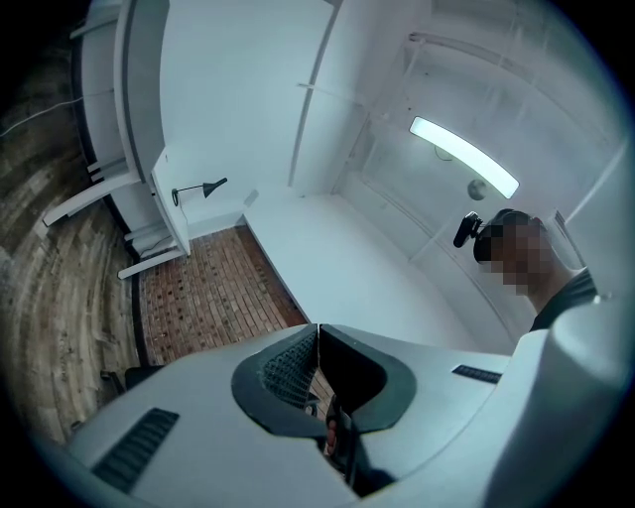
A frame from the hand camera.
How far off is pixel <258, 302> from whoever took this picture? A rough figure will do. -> 4 feet
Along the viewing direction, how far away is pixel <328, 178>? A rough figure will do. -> 7 feet
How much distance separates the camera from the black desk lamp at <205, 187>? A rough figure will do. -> 3 feet
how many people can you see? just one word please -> one
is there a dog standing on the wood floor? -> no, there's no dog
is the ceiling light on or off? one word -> on
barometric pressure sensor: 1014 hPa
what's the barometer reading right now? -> 1014 hPa
